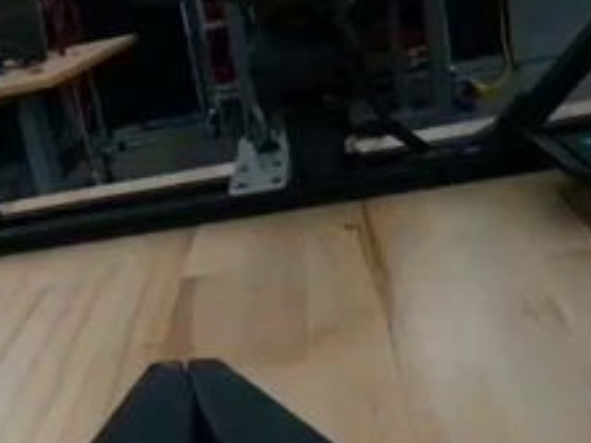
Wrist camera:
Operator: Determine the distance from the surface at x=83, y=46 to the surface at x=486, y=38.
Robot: 5.8 ft.
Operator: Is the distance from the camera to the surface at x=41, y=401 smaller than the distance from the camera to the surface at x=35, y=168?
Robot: Yes.
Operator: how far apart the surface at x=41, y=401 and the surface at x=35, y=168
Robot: 8.1 ft.
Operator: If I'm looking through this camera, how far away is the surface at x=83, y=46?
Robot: 10.5 ft.
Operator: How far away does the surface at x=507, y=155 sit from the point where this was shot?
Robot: 2.5 ft.
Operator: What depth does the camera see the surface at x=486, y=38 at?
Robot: 13.1 ft.
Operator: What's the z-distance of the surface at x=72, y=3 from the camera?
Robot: 11.5 ft.
